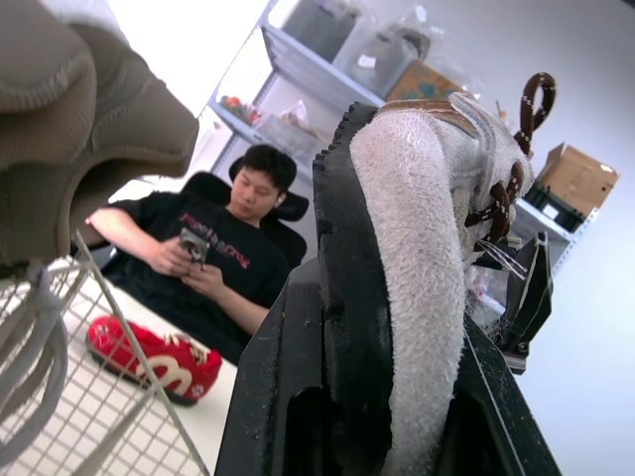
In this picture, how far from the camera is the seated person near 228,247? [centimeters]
approx. 114.7 cm
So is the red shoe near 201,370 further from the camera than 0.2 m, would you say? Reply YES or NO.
YES
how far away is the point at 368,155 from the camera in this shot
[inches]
approx. 3.0 in
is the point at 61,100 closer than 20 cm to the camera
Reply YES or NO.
YES
